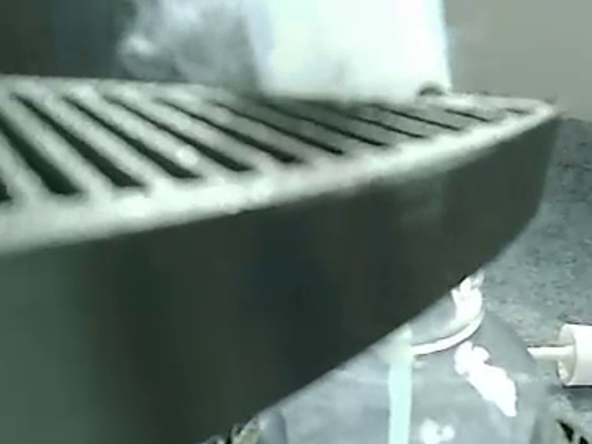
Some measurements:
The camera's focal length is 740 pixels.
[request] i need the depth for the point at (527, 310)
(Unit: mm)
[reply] 303 mm
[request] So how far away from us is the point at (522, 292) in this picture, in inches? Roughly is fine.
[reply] 12 in
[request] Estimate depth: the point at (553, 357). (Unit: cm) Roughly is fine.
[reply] 27 cm
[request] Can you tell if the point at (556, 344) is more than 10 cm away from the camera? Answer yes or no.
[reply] yes
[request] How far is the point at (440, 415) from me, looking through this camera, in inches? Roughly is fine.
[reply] 4 in
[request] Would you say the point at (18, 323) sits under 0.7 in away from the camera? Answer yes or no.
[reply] no
